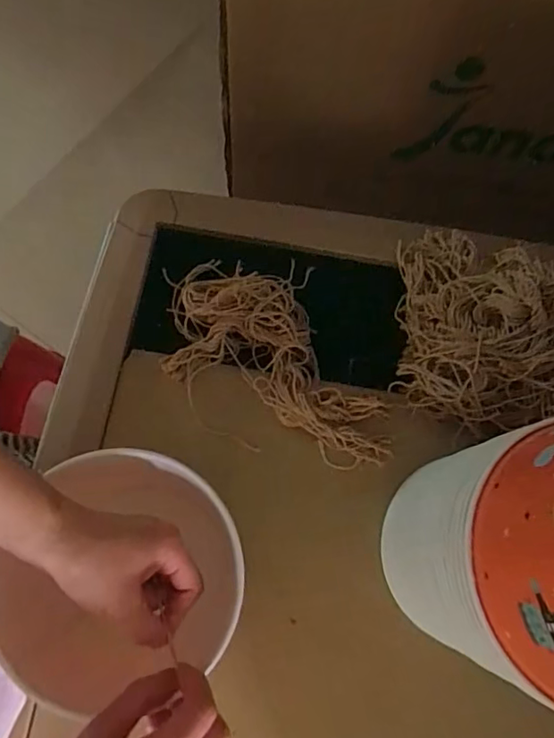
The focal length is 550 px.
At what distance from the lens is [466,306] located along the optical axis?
1.650ft

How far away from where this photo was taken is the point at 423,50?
0.552m

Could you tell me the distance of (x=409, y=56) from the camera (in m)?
0.558

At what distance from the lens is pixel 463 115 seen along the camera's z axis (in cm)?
63.3

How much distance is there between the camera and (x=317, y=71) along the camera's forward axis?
0.588m

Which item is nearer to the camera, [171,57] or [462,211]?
[462,211]

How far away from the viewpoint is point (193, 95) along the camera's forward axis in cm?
144.3

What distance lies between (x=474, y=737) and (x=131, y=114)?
158.3cm

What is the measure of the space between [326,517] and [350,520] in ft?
0.072

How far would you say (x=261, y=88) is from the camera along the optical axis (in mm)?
619

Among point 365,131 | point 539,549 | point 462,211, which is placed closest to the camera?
point 539,549

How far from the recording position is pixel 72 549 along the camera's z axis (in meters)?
0.321

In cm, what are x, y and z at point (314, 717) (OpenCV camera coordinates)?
(3.1, 28.7, 45.6)

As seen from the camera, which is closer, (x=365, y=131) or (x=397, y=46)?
(x=397, y=46)

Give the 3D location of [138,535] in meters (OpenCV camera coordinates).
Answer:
(-0.086, 0.103, 0.343)

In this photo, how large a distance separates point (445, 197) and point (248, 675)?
25.34 inches

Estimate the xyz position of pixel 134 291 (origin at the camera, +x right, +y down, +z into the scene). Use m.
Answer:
(-0.143, -0.078, 0.555)

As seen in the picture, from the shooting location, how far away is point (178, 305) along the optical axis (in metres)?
0.552

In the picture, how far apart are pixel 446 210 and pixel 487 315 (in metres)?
0.364

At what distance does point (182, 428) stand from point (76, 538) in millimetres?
192

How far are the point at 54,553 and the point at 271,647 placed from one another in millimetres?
231

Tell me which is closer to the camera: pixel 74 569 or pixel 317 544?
pixel 74 569

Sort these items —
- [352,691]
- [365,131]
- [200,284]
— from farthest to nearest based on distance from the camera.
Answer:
[365,131] → [200,284] → [352,691]
